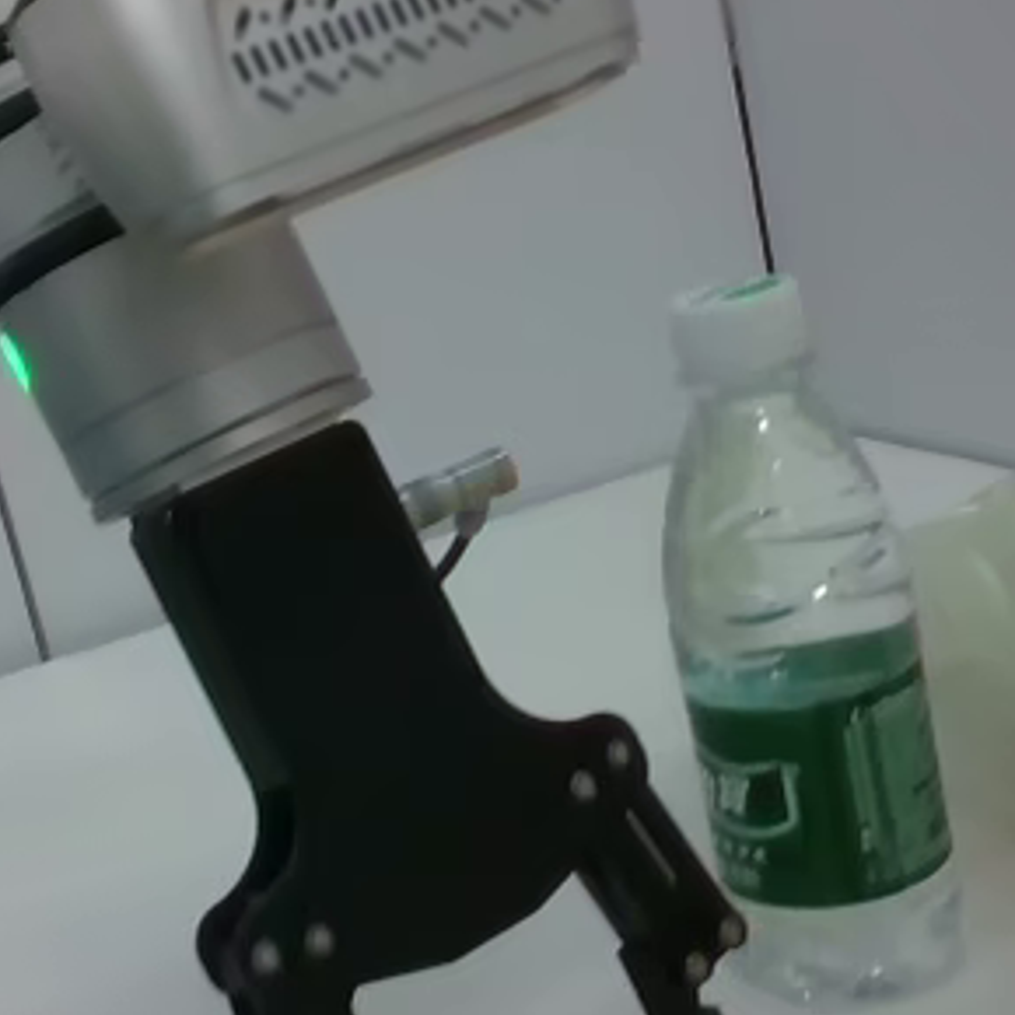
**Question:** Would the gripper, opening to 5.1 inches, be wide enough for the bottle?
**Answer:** yes

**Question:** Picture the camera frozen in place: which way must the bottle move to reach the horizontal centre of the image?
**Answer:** left

